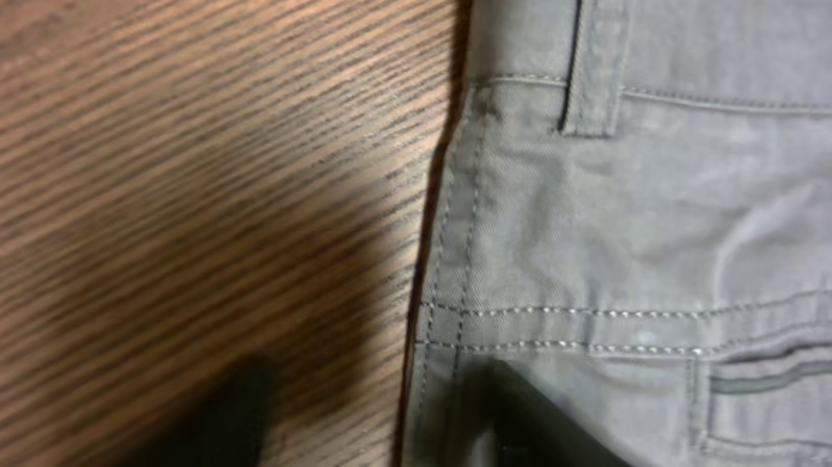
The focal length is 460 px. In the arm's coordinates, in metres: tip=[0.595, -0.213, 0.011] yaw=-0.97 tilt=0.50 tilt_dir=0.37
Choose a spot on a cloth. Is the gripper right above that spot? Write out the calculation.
Cloth: at (629, 262)
Spot straight below the gripper: (372, 360)
Offset right in the picture ≈ 0.055 m
Offset up in the picture ≈ 0.024 m
Picture right, in the arm's axes = (cos(yaw), sin(yaw)) = (cos(-0.97), sin(-0.97)) = (0.565, -0.825)
Picture up, in the arm's axes = (-sin(yaw), cos(yaw)) = (0.825, 0.565)
Move = offset right × picture right + offset up × picture up = 0.055 × (0.565, -0.825) + 0.024 × (0.825, 0.565) = (0.051, -0.032) m
New position = tip + move = (0.595, -0.213) + (0.051, -0.032) = (0.646, -0.245) m
Length of the move = √(0.051² + (-0.032)²) = 0.060 m
Lined up (within 0.02 m)? 0.060 ≥ 0.02, so no
